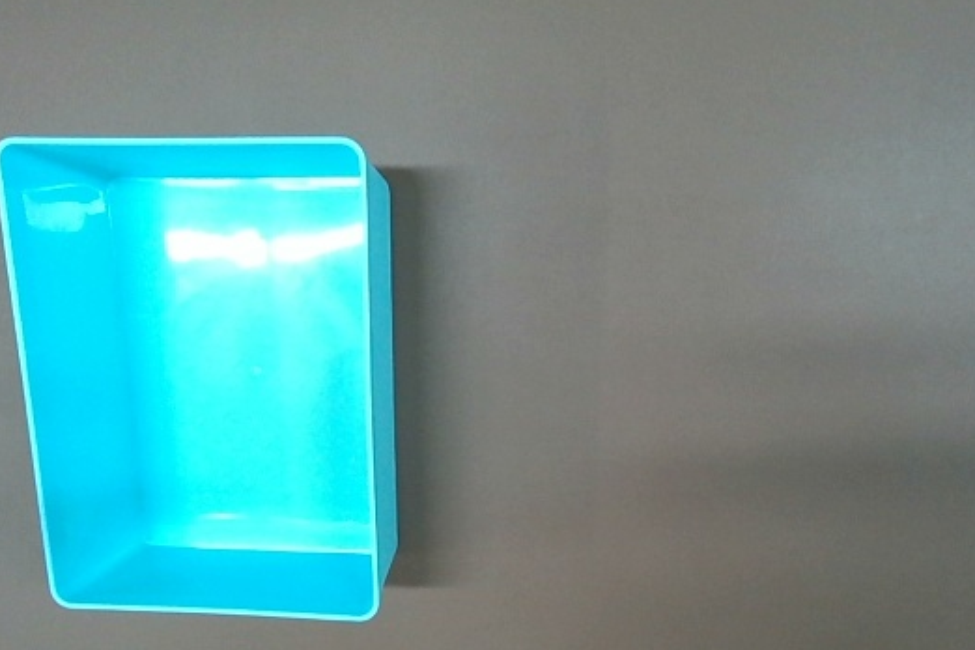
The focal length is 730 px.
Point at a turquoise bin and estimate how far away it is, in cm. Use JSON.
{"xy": [202, 281], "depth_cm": 56.5}
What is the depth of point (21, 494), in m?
0.608
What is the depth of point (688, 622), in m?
0.602
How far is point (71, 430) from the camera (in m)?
0.527
